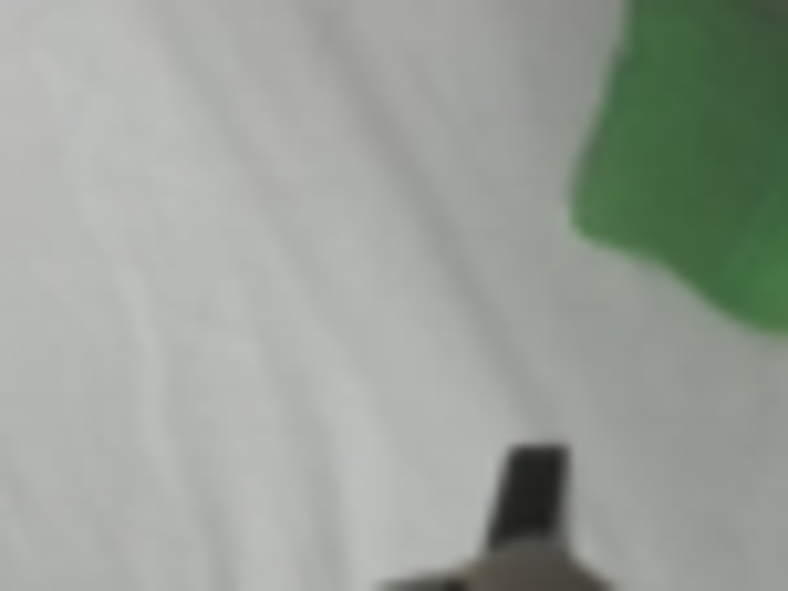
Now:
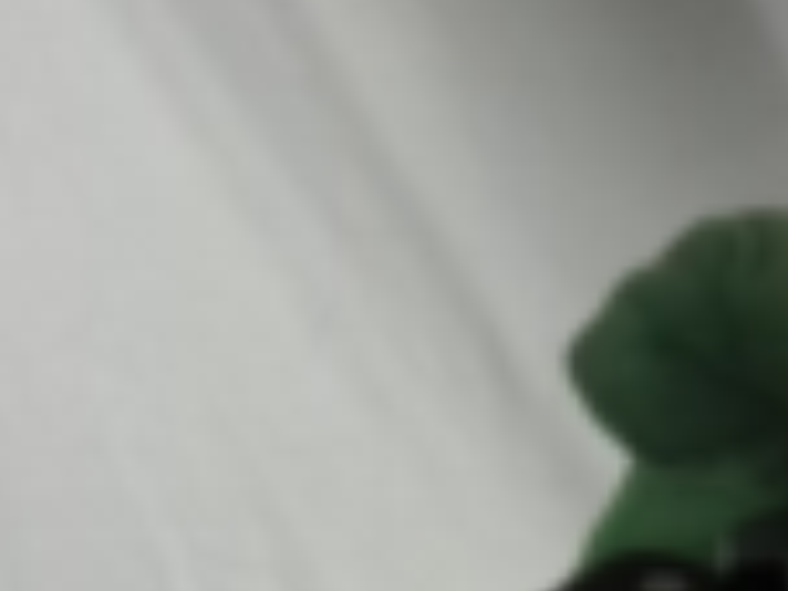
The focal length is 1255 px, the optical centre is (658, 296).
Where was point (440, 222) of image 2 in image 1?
out of view
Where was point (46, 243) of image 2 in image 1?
out of view
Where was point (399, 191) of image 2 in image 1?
out of view
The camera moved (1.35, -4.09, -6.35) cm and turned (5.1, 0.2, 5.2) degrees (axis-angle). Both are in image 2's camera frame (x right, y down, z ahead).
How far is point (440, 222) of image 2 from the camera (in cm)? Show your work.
In image 1: out of view, so can't triangulate
Estimated depth ≈ 39.9 cm
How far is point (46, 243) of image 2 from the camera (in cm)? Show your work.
In image 1: out of view, so can't triangulate
Estimated depth ≈ 40.3 cm
